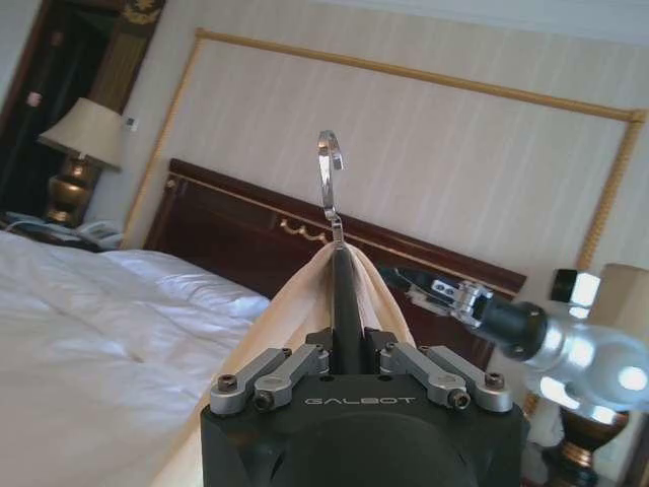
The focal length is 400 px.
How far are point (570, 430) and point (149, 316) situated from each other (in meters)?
1.39

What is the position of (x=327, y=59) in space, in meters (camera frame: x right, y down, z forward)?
(0.001, -1.020, 2.140)

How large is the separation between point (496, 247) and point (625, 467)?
0.96 m

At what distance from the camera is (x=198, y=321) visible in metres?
1.20

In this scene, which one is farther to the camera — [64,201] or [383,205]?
[64,201]

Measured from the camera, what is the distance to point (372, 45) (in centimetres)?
206.9

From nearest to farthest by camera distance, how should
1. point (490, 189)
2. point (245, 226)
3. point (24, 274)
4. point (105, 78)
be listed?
point (24, 274) < point (490, 189) < point (245, 226) < point (105, 78)

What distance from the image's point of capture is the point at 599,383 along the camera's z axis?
0.42 meters

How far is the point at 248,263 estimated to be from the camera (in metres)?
2.08

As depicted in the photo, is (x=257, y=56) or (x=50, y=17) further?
(x=50, y=17)

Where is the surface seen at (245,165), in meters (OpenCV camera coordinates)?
(-0.449, -0.462, 2.217)

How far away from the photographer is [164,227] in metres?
2.29

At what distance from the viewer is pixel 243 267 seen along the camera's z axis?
2091mm

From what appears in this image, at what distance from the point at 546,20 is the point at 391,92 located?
0.74 metres

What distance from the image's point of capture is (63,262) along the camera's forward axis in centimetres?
132.7

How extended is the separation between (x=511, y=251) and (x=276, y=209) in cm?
113.2

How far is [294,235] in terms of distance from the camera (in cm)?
201.5
